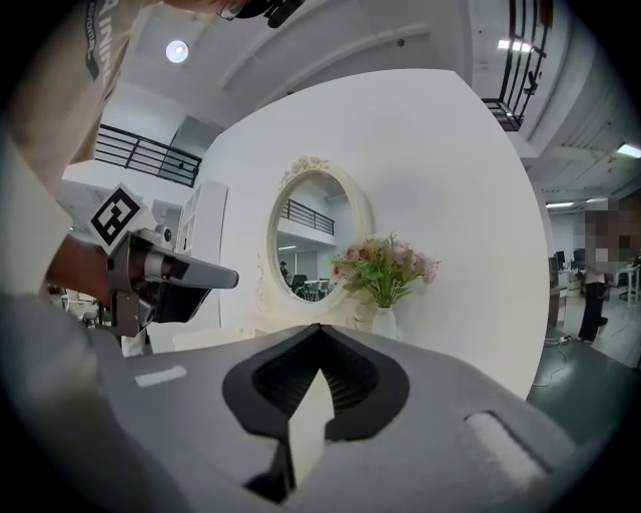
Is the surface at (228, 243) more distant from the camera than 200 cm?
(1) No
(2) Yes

1

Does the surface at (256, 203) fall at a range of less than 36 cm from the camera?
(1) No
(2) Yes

1

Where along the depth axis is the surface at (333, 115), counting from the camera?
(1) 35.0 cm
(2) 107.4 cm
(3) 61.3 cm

3

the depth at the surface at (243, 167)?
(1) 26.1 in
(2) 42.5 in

2

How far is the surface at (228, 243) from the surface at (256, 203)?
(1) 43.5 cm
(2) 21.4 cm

1

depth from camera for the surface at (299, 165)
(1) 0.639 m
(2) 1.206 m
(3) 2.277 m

1

